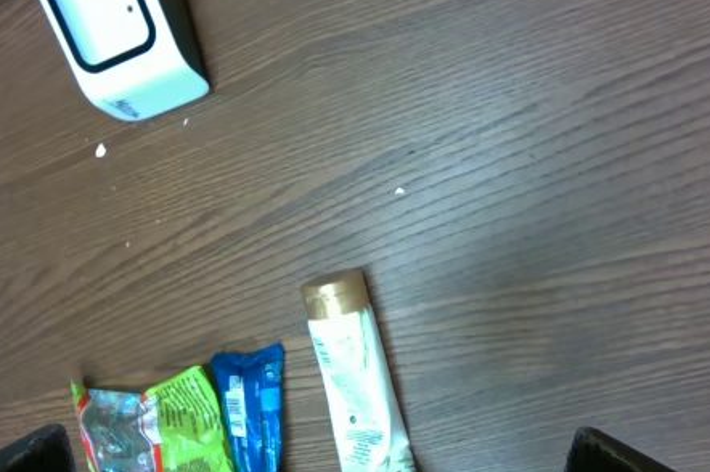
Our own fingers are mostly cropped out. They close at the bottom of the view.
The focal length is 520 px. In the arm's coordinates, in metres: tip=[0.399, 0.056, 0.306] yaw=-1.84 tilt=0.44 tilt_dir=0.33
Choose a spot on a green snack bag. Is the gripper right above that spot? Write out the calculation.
Green snack bag: at (155, 443)
Going straight down, the gripper lands at: (425, 283)
Error right in the image: about -0.233 m
Error up in the image: about -0.149 m
Image right, in the arm's axes = (cos(yaw), sin(yaw)) = (cos(-1.84), sin(-1.84)) = (-0.266, -0.964)
Image up, in the arm's axes = (-sin(yaw), cos(yaw)) = (0.964, -0.266)
Move = error right * image right + error up * image up = -0.233 * (-0.266, -0.964) + (-0.149) * (0.964, -0.266) = (-0.082, 0.264) m
Target = tip + move = (0.399, 0.056) + (-0.082, 0.264) = (0.317, 0.320) m
Distance to move = sqrt((-0.082)^2 + 0.264^2) = 0.276 m
Lined up (within 0.02 m)? 0.276 >= 0.02, so no
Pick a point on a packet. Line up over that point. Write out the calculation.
Packet: at (248, 373)
Going straight down, the gripper lands at: (425, 283)
Error right in the image: about -0.144 m
Error up in the image: about -0.079 m
Image right, in the arm's axes = (cos(yaw), sin(yaw)) = (cos(-1.84), sin(-1.84)) = (-0.266, -0.964)
Image up, in the arm's axes = (-sin(yaw), cos(yaw)) = (0.964, -0.266)
Move = error right * image right + error up * image up = -0.144 * (-0.266, -0.964) + (-0.079) * (0.964, -0.266) = (-0.038, 0.160) m
Target = tip + move = (0.399, 0.056) + (-0.038, 0.160) = (0.361, 0.216) m
Distance to move = sqrt((-0.038)^2 + 0.160^2) = 0.164 m
Lined up already (within 0.02 m)? 0.164 >= 0.02, so no
